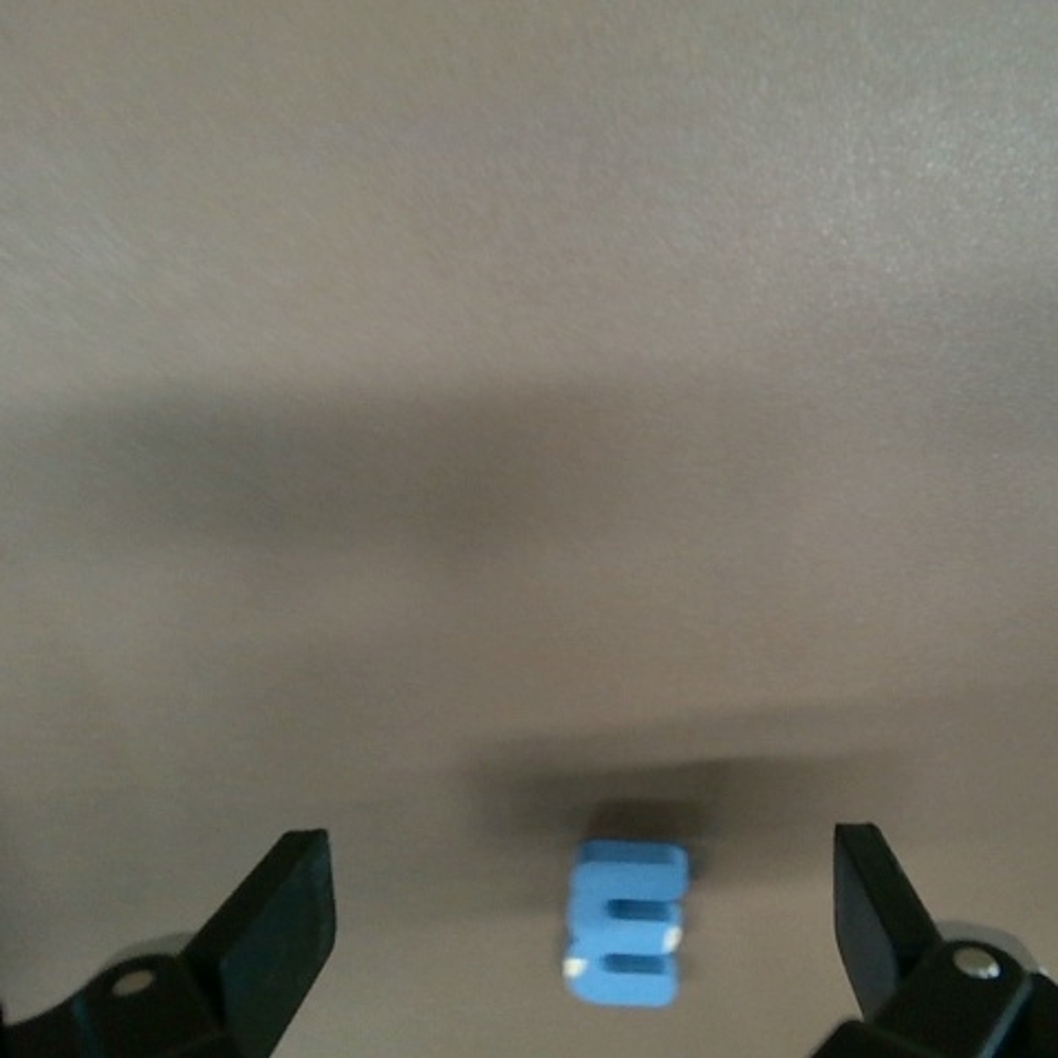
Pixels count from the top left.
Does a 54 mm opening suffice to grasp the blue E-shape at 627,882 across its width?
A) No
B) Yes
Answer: B
